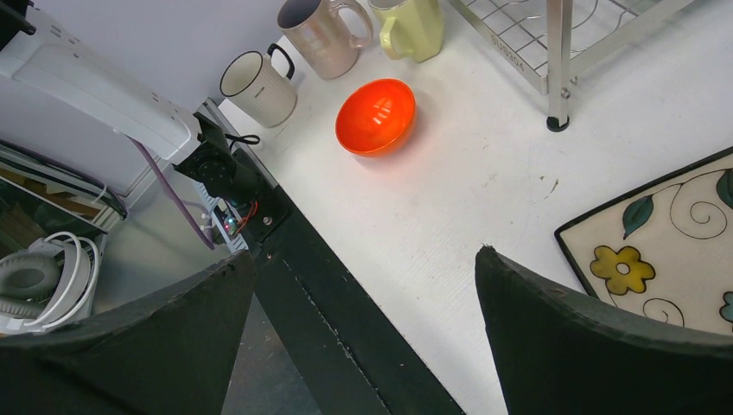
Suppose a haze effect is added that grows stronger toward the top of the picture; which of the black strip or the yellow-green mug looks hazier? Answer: the yellow-green mug
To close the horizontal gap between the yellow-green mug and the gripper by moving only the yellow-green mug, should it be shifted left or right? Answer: left
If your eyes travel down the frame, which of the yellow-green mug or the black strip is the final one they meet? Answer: the black strip
